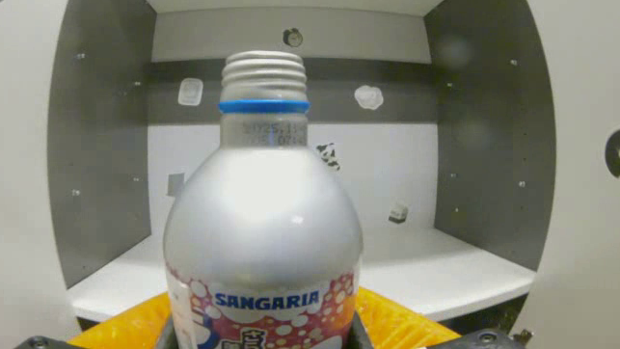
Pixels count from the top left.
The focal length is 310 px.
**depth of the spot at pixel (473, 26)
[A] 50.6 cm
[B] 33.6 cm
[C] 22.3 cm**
B

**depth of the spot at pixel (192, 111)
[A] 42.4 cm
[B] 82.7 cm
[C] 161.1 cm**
A

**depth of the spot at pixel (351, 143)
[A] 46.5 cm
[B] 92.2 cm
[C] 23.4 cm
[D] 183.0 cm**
A

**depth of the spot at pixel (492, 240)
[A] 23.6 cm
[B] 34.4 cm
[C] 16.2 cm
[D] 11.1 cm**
B

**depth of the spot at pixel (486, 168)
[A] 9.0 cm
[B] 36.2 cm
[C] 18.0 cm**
B

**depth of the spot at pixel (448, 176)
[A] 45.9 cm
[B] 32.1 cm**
A

